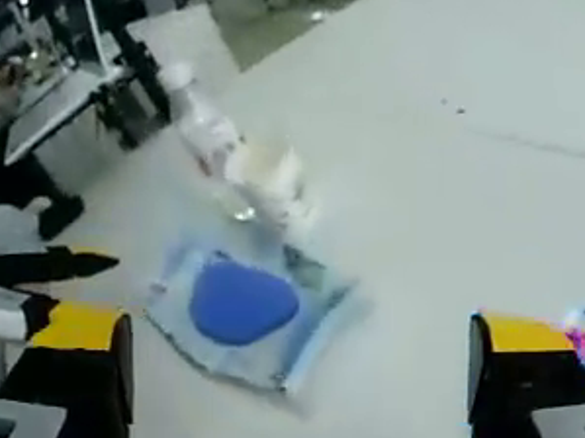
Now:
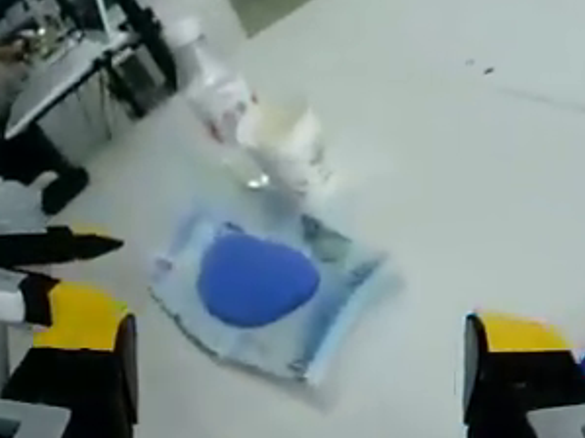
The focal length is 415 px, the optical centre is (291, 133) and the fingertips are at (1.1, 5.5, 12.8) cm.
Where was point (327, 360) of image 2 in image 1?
[304, 373]
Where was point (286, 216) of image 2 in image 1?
[270, 246]
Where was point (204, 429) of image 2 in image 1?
[194, 435]
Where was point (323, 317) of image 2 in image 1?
[300, 336]
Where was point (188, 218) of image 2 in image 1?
[180, 247]
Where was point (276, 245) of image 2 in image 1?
[261, 272]
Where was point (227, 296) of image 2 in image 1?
[216, 317]
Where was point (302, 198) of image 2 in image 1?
[284, 230]
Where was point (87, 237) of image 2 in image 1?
[84, 255]
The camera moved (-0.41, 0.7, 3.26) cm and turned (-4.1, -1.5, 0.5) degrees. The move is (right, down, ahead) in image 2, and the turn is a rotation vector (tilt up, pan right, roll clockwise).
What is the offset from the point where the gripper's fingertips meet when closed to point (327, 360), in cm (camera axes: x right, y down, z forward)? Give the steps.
In image 1: (304, 373)
Lens distortion: too large to triangulate
Depth ≈ 23.1 cm
Right of the camera ≈ 2.3 cm
Down from the camera ≈ 14.3 cm
From the fingertips = (right, down, depth) - fingertips = (2.3, 14.3, 23.1) - (1.1, 5.5, 12.8) = (1.2, 8.8, 10.3) cm
If I closed now, would that point be between the fingertips? no
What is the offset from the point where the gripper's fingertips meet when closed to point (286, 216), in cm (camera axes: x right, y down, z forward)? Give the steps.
In image 1: (270, 246)
Lens distortion: small
Corrected for the turn = (270, 246) rotated by (4.1, 1.5, -0.5) degrees = (282, 215)
Parallax in x = 282 - 286 = -4 px, too small to triangulate
Depth ≈ 34.7 cm
Right of the camera = (x - centre x) × depth / focal length = (286 - 291) × 34.7 / 415 = -0.4 cm
Down from the camera = (y - centre y) × depth / focal length = (216 - 133) × 34.7 / 415 = 6.9 cm
From the fingertips = (right, down, depth) - fingertips = (-0.4, 6.9, 34.7) - (1.1, 5.5, 12.8) = (-1.5, 1.4, 21.9) cm
If I closed now, would that point be between the fingertips? no
